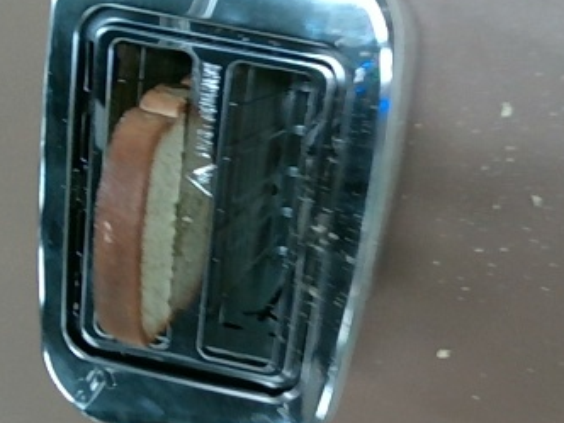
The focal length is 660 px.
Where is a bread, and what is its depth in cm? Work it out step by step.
Location: (152, 216)
Opposite edges: (152, 90), (152, 340)
Span in the image = 340 − 90 = 250 px
Physical span ≈ 10.7 cm
Depth = focal length × physical span ÷ span in the image = 660 × 10.7 ÷ 250 = 28.2 cm
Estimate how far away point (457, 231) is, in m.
0.47
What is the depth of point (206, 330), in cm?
31.3
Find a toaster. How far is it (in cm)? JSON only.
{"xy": [253, 9], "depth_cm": 26.4}
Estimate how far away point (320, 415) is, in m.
0.32
